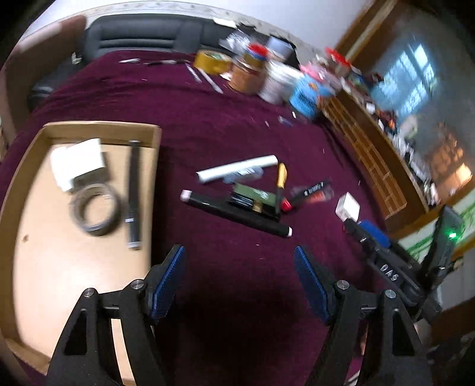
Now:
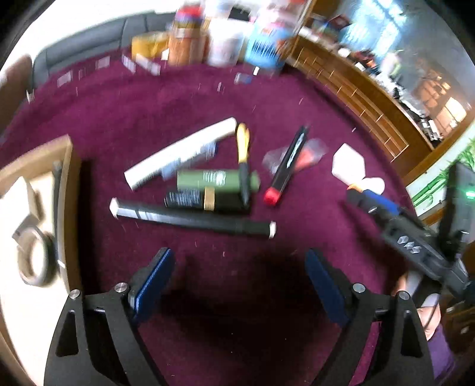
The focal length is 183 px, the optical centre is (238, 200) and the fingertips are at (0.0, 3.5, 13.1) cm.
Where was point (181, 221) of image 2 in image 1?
[234, 214]
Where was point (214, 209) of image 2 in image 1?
[260, 213]
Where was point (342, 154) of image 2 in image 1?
[344, 200]
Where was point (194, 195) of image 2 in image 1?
[247, 200]
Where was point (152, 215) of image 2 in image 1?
[214, 205]
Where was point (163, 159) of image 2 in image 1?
[227, 169]
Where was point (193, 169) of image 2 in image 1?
[245, 182]
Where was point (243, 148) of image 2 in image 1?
[282, 179]
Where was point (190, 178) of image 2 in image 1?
[245, 188]
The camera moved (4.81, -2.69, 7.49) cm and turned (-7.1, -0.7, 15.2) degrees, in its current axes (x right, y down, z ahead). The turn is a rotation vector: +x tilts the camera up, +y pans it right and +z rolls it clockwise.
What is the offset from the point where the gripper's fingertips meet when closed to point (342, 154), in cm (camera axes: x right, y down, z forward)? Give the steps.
In image 1: (344, 200)
Lens distortion: too large to triangulate
Depth by eye ≈ 22.8 cm
Right of the camera ≈ 15.0 cm
Down from the camera ≈ -6.6 cm
From the fingertips = (right, down, depth) − fingertips = (15.0, -6.6, 22.8) − (0.0, 3.5, 13.1) = (15.0, -10.1, 9.7) cm
Would closing now pinch that exact spot? no
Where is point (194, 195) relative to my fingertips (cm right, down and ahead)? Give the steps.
In image 1: (247, 200)
Lens distortion: small
With the camera's turn undone = (247, 200) rotated by (7.1, 0.7, -15.2) degrees = (246, 175)
Disparity in x = 246 − 194 = 52 px
Pixels from centre = 246 − 238 = 8 px
Depth = (focal length × move right − pixels from centre × move ahead) / disparity = (183 × 4.81 − 8 × 7.49) / 52 = (880.23 − 59.92) / 52 = 820.31 / 52 = 15.8 cm
Right of the camera = (x − centre x) × depth / focal length = (194 − 238) × 15.8 / 183 = -3.8 cm
Down from the camera = (y − centre y) × depth / focal length = (195 − 200) × 15.8 / 183 = -0.4 cm
From the fingertips = (right, down, depth) − fingertips = (-3.8, -0.4, 15.8) − (0.0, 3.5, 13.1) = (-3.8, -3.9, 2.7) cm
Would closing now pinch that exact spot? no
